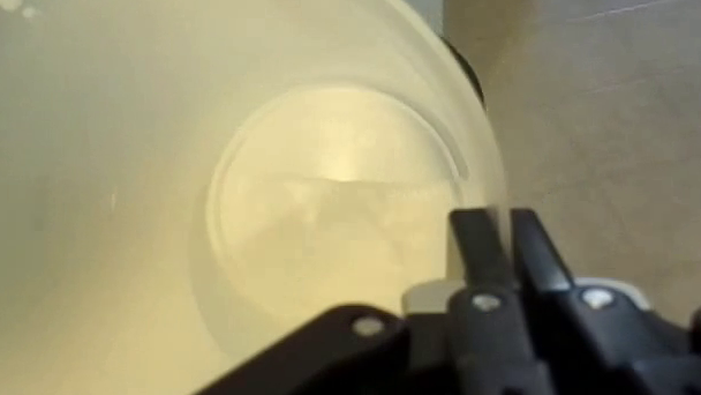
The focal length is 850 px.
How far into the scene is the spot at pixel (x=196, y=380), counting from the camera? 22.0 centimeters
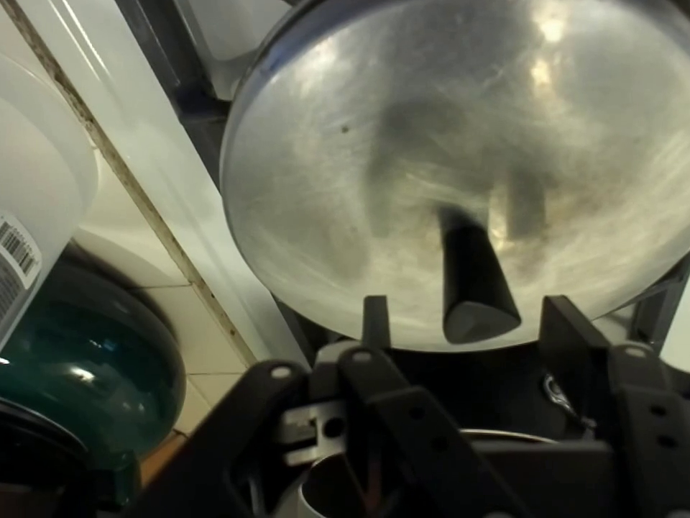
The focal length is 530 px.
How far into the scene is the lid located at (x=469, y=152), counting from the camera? 13.8 centimeters
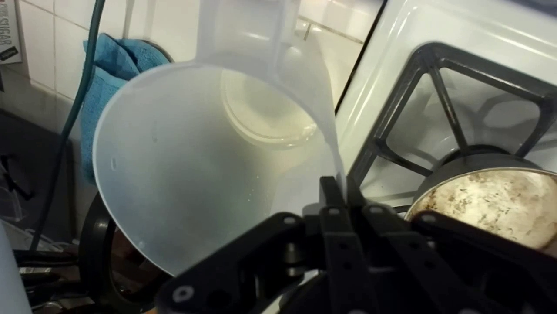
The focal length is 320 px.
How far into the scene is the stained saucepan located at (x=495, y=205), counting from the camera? 32.1 centimeters
